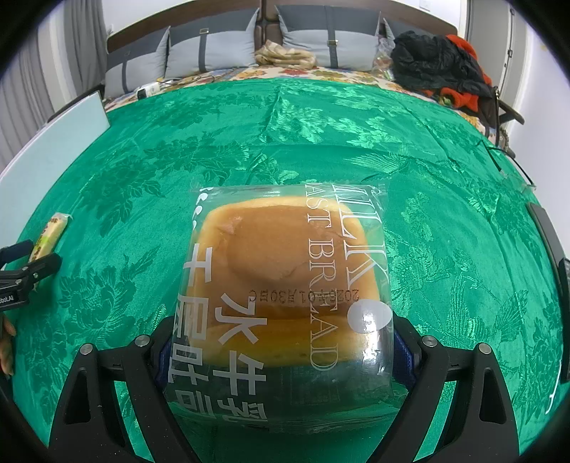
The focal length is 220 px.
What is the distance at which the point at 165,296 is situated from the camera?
11.9 centimetres

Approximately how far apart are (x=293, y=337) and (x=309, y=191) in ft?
0.22

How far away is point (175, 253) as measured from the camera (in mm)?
139

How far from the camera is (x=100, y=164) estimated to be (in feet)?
0.77

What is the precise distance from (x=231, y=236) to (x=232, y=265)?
0.042ft

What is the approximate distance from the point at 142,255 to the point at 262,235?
0.11 metres

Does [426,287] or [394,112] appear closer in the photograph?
[426,287]

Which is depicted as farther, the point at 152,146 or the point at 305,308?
the point at 152,146

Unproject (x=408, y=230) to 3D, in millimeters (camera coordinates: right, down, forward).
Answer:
(96, -4, 147)

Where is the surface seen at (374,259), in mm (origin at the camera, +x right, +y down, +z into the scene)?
(38, 9, 84)

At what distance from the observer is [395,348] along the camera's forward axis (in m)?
0.07

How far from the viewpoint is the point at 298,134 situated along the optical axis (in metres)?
0.23

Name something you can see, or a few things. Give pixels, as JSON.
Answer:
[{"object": "rice cracker packet", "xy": [50, 235]}, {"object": "cable", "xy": [552, 396]}, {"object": "clear milk toast bread packet", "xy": [285, 277]}]

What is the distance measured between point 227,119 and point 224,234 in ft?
0.82

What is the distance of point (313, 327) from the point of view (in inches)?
2.80

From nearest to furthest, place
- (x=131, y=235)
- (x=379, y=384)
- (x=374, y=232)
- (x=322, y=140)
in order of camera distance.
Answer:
(x=379, y=384) < (x=374, y=232) < (x=131, y=235) < (x=322, y=140)

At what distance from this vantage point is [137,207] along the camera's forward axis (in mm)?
169

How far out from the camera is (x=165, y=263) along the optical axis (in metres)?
0.13
